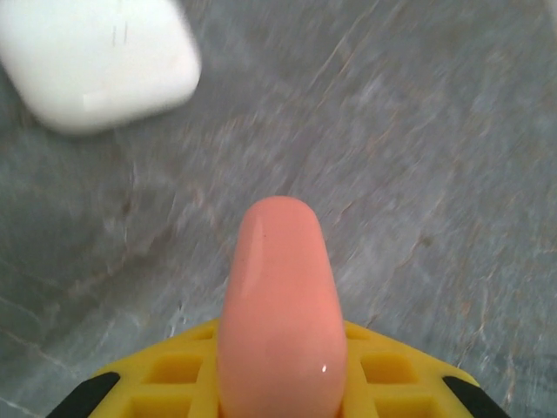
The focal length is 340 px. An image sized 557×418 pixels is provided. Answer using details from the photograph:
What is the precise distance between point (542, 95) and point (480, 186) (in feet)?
0.582

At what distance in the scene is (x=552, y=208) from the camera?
1.122 feet

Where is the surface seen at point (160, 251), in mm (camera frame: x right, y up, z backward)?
(-43, -16, -129)

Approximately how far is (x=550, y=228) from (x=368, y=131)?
0.265 meters

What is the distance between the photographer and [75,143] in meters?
0.116

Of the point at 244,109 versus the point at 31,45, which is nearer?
the point at 31,45

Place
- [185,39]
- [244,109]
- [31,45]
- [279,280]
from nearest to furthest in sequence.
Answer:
[279,280], [31,45], [185,39], [244,109]

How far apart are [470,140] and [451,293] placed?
0.392ft

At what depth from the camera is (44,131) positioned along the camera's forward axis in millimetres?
112

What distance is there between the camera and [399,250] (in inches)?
8.07

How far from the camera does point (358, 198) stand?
0.623 feet

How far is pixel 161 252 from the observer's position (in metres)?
0.129

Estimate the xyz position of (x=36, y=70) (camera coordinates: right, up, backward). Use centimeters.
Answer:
(-6.8, 4.0, -9.7)

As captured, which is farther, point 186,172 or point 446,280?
point 446,280

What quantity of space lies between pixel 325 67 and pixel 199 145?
89 mm

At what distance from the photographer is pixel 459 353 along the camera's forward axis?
23.2 centimetres

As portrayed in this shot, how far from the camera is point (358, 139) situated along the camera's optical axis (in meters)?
0.194

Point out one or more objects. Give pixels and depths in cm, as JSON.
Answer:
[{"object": "pink charging case", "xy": [281, 305], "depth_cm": 5.7}]
